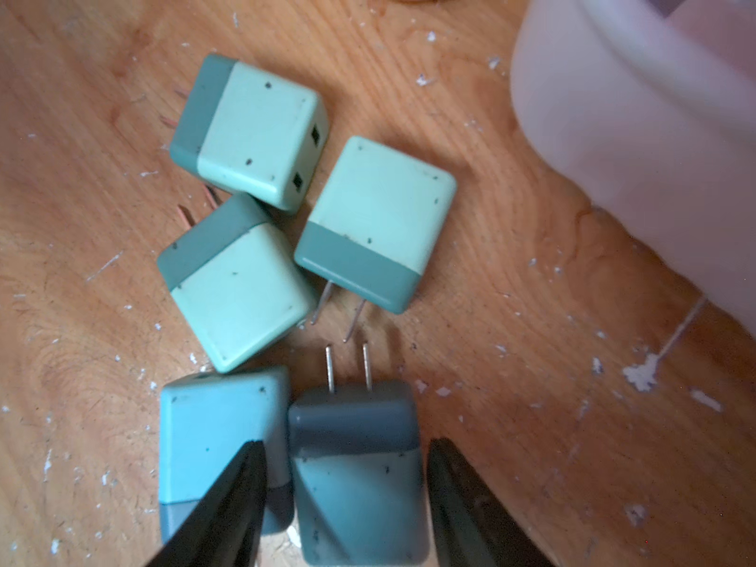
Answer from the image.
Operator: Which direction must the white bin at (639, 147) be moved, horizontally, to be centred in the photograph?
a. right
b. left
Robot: b.
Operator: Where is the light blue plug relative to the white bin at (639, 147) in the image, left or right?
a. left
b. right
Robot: a.
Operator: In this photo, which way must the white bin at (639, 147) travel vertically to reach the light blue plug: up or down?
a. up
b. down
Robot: b.
